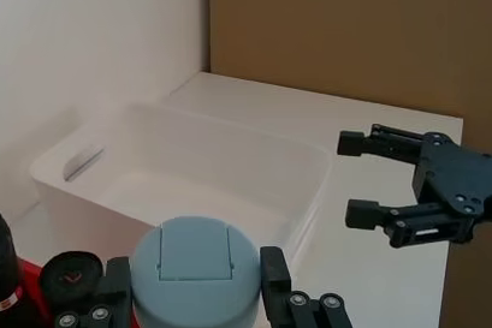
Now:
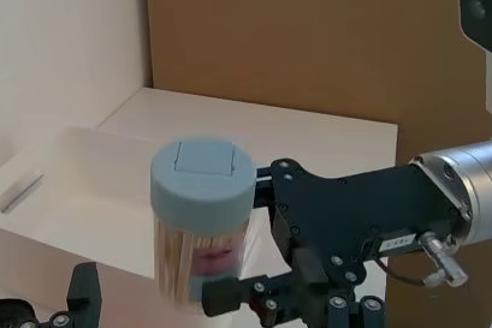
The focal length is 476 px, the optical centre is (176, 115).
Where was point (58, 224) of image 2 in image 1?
[116, 195]
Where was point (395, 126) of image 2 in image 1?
[460, 120]
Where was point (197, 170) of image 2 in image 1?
moved
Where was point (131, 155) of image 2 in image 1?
[190, 133]
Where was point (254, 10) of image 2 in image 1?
out of view
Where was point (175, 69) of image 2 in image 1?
[234, 53]
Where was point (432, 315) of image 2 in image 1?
[489, 321]
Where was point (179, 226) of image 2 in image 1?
moved
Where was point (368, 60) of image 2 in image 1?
[436, 51]
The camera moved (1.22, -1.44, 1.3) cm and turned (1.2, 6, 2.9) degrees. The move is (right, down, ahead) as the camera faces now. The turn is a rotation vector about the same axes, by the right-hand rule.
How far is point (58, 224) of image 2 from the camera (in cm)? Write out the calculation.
In image 1: (116, 195)
Lens distortion: small
Without the rotation = (116, 195) rotated by (-1.2, -6, -2.9) degrees = (69, 211)
Disparity in y = 211 - 224 = -13 px
Pixels from centre = 211 - 115 = 96 px
Depth = (focal length · move down - pixels from centre · move ahead) / disparity = (476 · (-1.44) - 96 · 1.3) / (-13) = (-685.44 - 124.8) / (-13) = -810.24 / (-13) = 62.3 cm
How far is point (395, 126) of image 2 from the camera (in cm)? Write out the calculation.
In image 1: (460, 120)
Lens distortion: small
Without the rotation = (460, 120) rotated by (-1.2, -6, -2.9) degrees = (396, 117)
Disparity in y = 117 - 126 = -9 px, too small to triangulate
Depth by eye ≈ 79.2 cm
